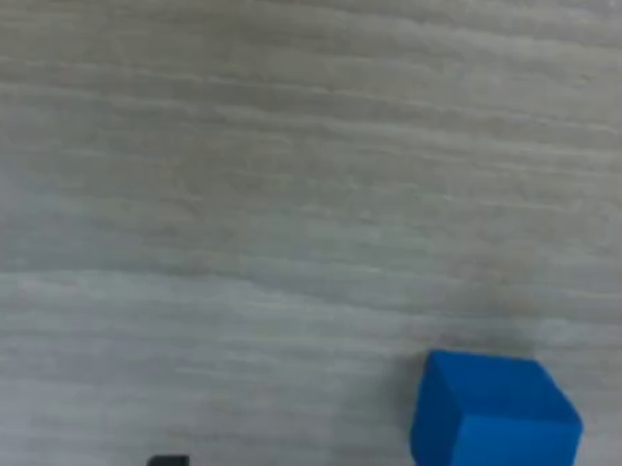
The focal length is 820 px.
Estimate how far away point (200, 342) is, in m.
0.18
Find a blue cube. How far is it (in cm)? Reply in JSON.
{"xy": [496, 430], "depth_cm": 16.1}
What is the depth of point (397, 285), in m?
0.18
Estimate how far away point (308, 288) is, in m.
0.18
